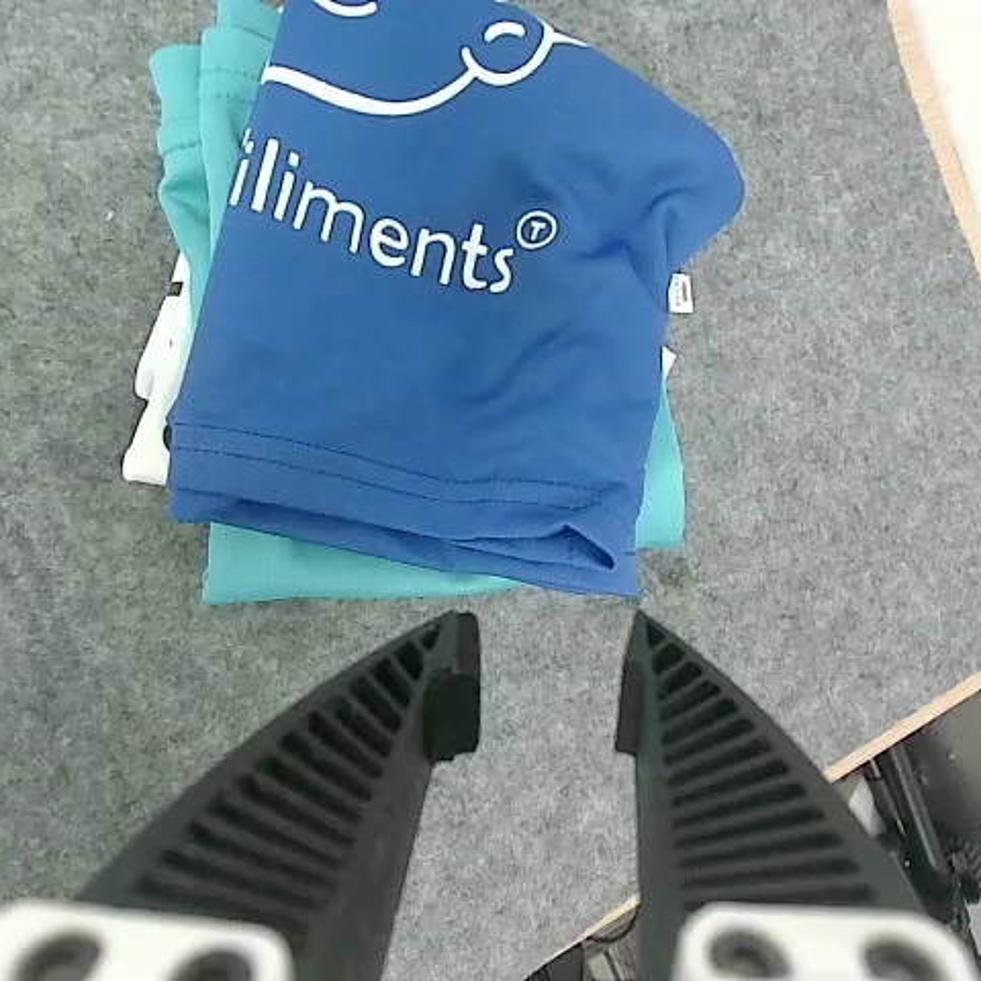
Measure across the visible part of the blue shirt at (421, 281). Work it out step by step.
True size ≈ 12.5 cm
Edge pixels: (222, 229), (659, 343)
Size in pixels = sqrt((659 - 222)^2 + (343 - 229)^2) = 452 px
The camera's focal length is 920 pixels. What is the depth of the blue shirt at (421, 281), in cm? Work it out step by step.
Depth = focal length * true size / size in pixels = 920 * 12.5 / 452 = 25.4 cm
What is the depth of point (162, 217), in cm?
29.5
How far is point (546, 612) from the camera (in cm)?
33.7
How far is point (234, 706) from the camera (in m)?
0.295
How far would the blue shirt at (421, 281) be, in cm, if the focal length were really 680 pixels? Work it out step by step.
Depth = focal length * true size / size in pixels = 680 * 12.5 / 452 = 18.8 cm
